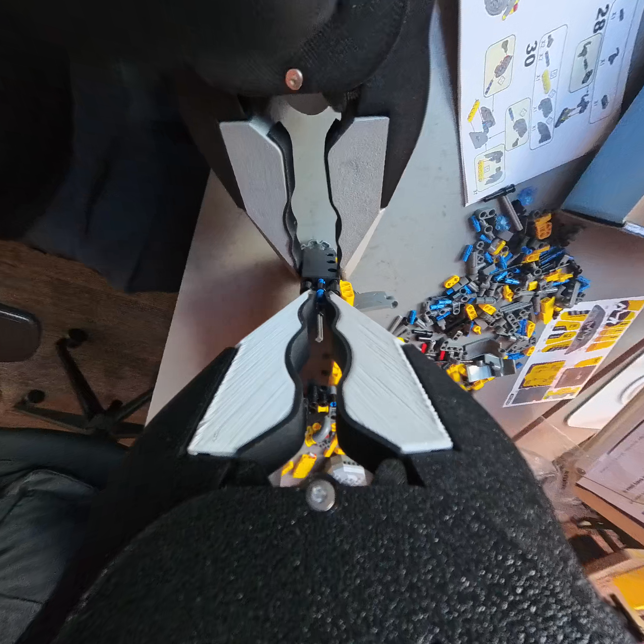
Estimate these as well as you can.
| estimated depth of the sticker sheet @ <575, 348> (centimetres) | 37 |
| nearer to lens (the spot at pixel <54, 12> / the thin grey axle rod @ <319, 325>) | spot at pixel <54, 12> |
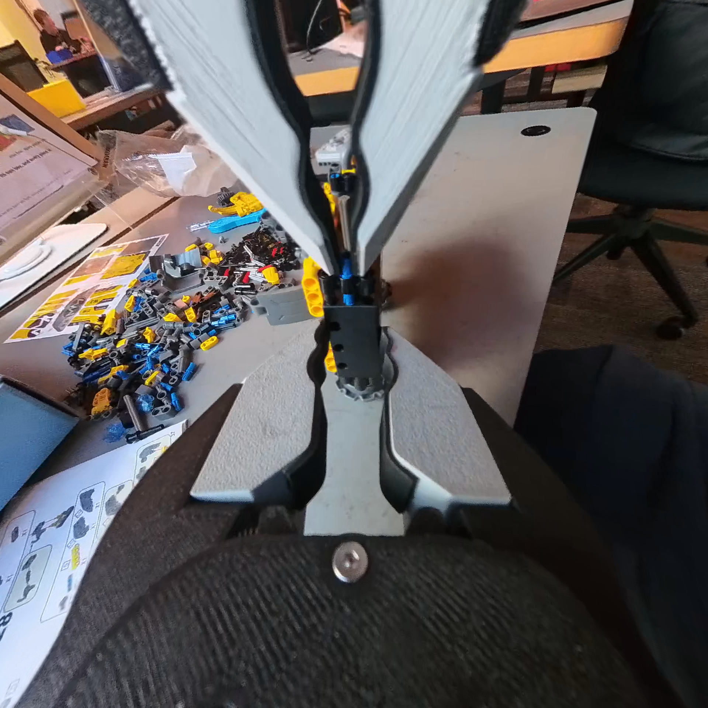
| estimated depth of the spot at pixel <179, 86> (centimetres) | 6 |
| nearer to lens (the grey table @ <478, 229> / the small brick assembly @ <346, 276>) | small brick assembly |
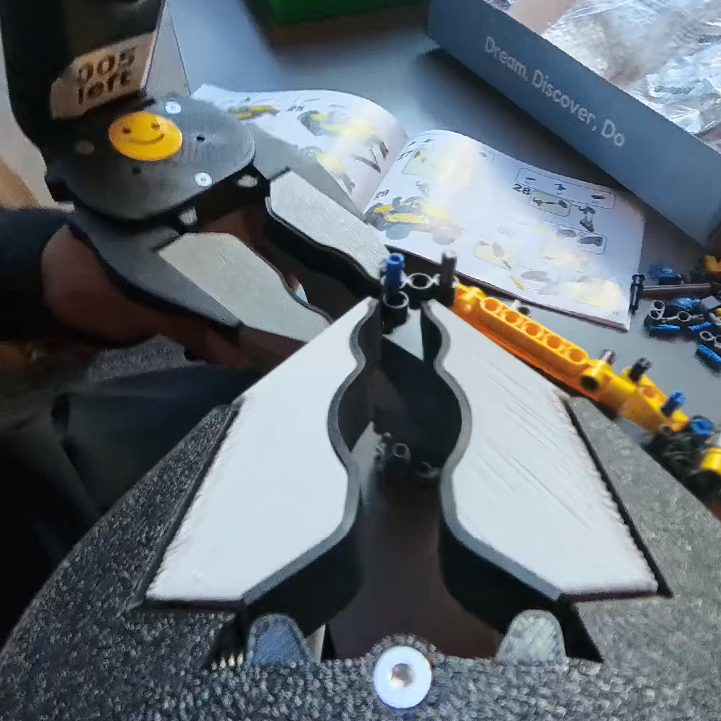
| estimated depth of the assembly @ <520, 334> (centimetres) | 14 |
| nearer to lens (the spot at pixel <237, 142> / the small black connector @ <394, 299>) | small black connector @ <394, 299> |
